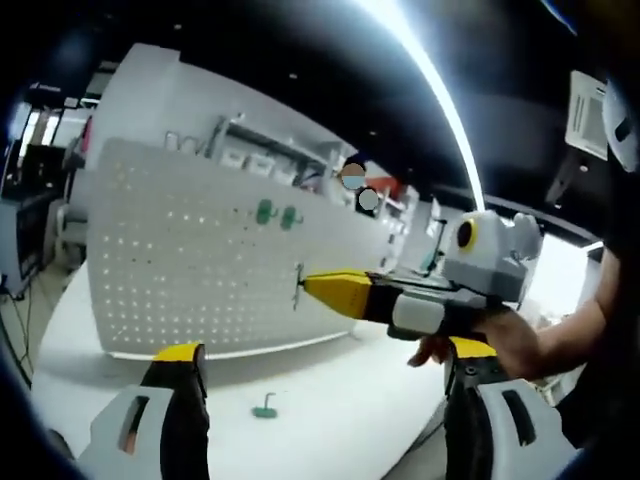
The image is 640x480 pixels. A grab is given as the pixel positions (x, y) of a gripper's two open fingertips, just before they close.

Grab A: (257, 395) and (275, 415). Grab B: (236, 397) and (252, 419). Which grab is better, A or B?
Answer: A

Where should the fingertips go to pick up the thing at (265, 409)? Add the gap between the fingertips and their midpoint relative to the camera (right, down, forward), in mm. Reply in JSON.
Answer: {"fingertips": [[256, 397], [270, 415]], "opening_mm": 46, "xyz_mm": [-103, 278, 278]}

